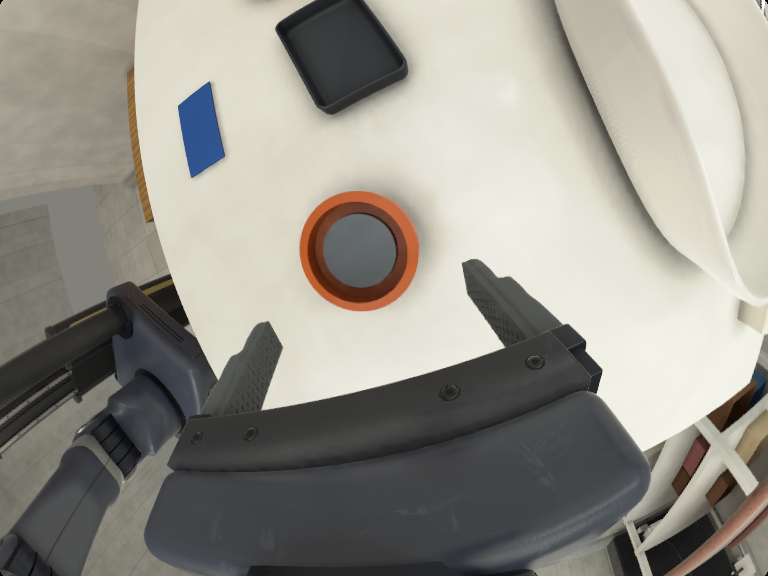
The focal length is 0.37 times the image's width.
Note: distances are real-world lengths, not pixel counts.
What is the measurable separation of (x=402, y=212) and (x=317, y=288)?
93 millimetres

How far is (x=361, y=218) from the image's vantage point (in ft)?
0.719

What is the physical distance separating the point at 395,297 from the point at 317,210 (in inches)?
3.60

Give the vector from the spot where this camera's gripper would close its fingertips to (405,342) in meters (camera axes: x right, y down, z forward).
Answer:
(0.032, 0.047, 0.144)

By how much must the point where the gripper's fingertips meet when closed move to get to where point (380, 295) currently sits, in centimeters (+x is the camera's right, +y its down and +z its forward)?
(0.7, -0.5, 8.0)

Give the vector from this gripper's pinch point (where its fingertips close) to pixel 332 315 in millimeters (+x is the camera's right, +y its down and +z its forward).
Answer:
(-45, 18, 148)

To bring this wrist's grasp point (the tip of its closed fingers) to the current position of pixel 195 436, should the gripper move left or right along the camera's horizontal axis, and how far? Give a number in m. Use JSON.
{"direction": "left", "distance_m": 0.045}

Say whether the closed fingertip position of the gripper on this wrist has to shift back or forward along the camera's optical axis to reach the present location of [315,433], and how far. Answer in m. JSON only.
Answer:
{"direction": "back", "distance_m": 0.097}

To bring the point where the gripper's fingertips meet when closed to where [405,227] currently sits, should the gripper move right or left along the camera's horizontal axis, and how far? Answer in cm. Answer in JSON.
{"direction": "right", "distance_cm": 2.5}

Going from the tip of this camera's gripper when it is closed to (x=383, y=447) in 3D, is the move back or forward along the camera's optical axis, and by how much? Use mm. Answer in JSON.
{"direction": "back", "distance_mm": 105}

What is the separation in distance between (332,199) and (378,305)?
0.297 feet

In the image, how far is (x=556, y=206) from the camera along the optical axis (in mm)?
233

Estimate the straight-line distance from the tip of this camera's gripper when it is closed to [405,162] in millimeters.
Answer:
157

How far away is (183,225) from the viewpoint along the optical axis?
11.87 inches

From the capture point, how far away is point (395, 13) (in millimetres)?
195

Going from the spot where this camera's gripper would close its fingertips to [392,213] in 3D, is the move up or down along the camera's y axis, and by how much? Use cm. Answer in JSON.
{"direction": "up", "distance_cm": 6.5}

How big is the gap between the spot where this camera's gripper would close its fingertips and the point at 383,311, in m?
0.138

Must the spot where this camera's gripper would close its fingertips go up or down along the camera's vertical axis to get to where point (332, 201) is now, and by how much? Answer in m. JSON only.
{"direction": "up", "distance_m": 0.077}

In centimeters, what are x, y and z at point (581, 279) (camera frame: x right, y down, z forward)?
(20.3, -0.9, 24.8)

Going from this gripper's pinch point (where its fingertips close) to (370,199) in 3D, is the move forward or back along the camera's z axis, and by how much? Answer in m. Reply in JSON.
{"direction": "forward", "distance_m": 0.049}
